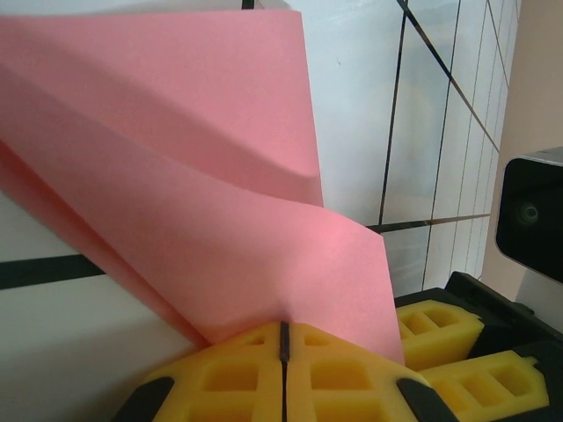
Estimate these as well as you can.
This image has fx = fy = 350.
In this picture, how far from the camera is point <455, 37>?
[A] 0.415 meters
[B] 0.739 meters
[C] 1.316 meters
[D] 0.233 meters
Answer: D
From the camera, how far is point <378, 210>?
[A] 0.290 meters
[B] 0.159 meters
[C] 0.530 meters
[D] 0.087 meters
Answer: B
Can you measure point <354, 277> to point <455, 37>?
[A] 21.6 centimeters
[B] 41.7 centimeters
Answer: A
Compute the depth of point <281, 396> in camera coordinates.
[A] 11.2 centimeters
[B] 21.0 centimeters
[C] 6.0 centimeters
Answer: C
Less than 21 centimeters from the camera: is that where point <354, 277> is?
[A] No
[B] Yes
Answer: B
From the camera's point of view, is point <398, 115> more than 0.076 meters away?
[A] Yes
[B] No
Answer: A
